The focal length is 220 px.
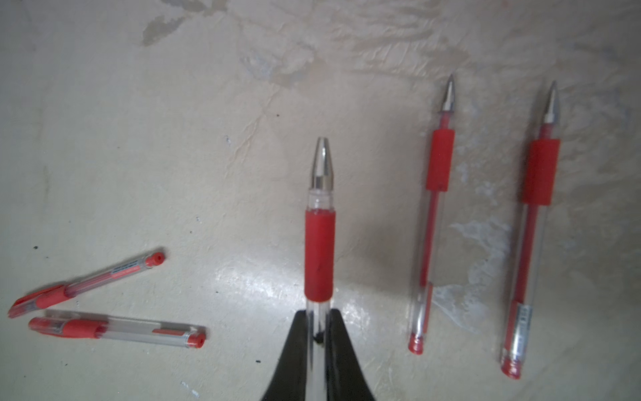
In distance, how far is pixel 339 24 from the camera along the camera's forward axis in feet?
0.42

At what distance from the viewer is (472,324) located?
12.5 cm

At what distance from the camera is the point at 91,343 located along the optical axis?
0.18 meters

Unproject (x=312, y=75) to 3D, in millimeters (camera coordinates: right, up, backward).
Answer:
(-3, 67, -132)

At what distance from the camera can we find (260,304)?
0.485 feet

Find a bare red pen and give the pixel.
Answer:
(319, 249)

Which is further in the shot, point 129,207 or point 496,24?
point 129,207

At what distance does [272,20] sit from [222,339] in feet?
0.64

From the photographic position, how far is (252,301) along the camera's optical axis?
0.15 m

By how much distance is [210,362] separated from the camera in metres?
0.16

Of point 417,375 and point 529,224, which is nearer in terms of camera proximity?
point 529,224

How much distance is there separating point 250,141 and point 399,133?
89 mm

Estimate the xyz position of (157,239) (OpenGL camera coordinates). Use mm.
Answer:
(-113, -28, -160)

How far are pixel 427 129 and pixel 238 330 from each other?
0.546 feet

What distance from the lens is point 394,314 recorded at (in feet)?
0.43

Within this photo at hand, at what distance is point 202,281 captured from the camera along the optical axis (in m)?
0.15

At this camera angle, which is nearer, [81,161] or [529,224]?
[529,224]

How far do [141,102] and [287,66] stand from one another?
106 mm
